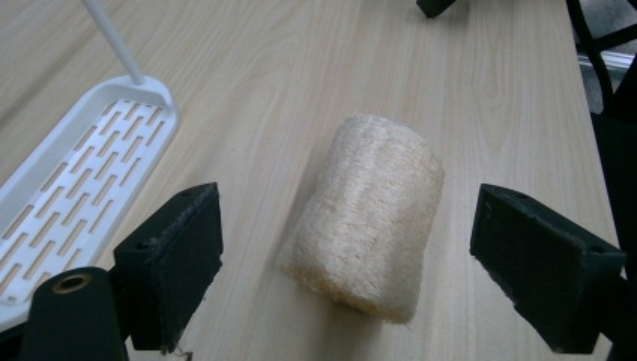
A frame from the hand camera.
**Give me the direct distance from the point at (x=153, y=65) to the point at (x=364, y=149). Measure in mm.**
The point at (x=153, y=65) and the point at (x=364, y=149) are 204 millimeters apart.

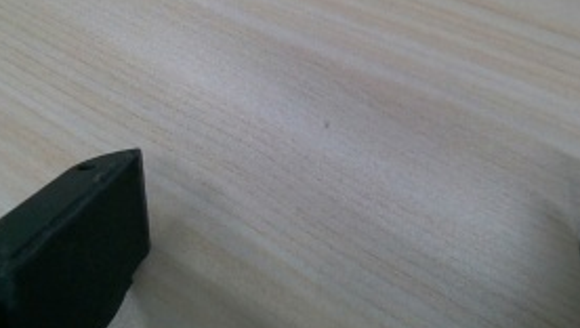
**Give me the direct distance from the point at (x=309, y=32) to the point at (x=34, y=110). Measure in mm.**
The point at (x=309, y=32) and the point at (x=34, y=110) are 73 millimeters apart.

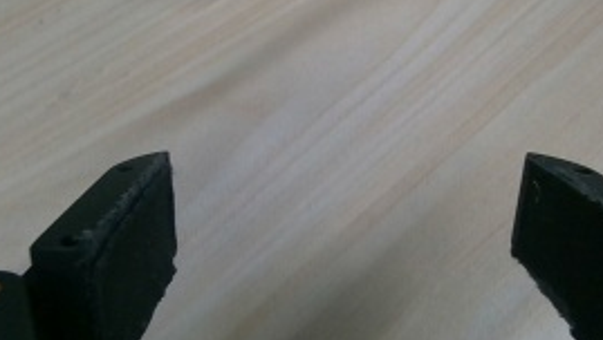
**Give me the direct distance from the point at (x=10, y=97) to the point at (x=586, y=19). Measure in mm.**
The point at (x=10, y=97) and the point at (x=586, y=19) are 203 millimeters apart.

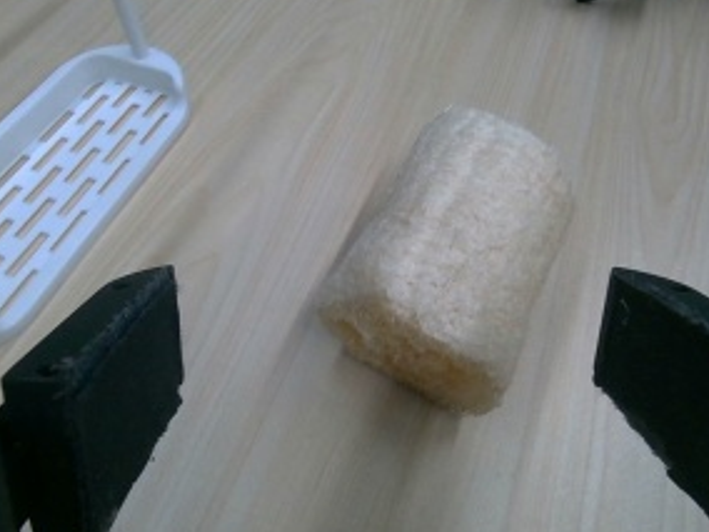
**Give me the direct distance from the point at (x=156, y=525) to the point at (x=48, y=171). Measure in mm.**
The point at (x=156, y=525) and the point at (x=48, y=171) are 160 millimeters apart.

